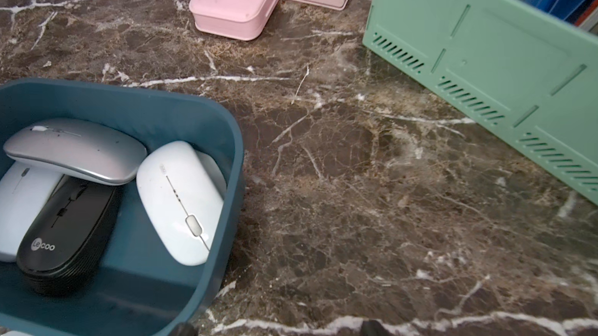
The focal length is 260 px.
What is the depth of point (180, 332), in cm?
8.5
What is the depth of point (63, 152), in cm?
21.6
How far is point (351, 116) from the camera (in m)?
0.257
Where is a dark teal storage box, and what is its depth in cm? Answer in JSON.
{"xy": [146, 293], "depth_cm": 21.1}
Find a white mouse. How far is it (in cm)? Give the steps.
Pixel: (180, 196)
Endpoints: (152, 222), (214, 185)
Size in the image = √((214 − 152)² + (222 − 185)²) = 72 px
Actual size ≈ 5.6 cm
Depth = focal length × actual size ÷ size in the image = 260 × 5.6 ÷ 72 = 20.2 cm
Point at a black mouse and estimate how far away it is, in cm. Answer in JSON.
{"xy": [64, 241], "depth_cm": 20.2}
